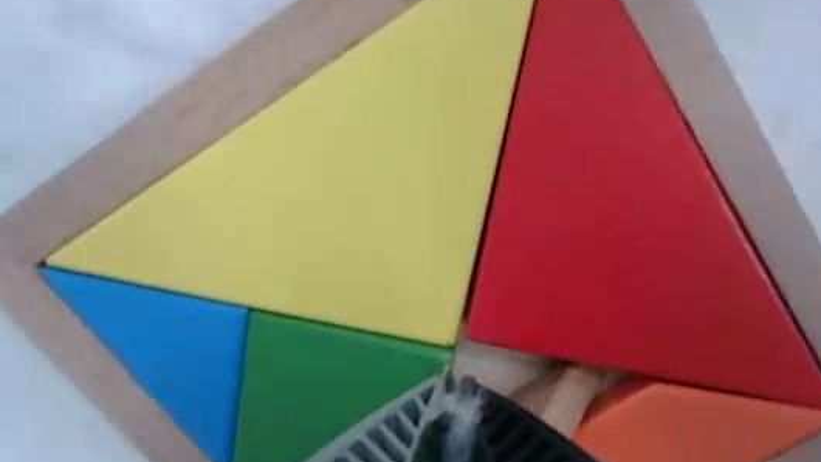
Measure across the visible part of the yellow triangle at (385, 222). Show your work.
Real size: about 4.7 cm
Edges: (294, 89), (457, 327)
Size in pixels = sqrt((457 - 294)^2 + (327 - 89)^2) = 288 px
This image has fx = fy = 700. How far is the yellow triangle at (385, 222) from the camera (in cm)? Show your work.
Distance from the camera = focal length * real size / size in pixels = 700 * 4.7 / 288 = 11.4 cm
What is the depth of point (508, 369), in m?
0.128
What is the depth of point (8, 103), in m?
0.119
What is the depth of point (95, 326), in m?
0.121
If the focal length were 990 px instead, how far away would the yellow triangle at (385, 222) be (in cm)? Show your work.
Distance from the camera = focal length * real size / size in pixels = 990 * 4.7 / 288 = 16.2 cm
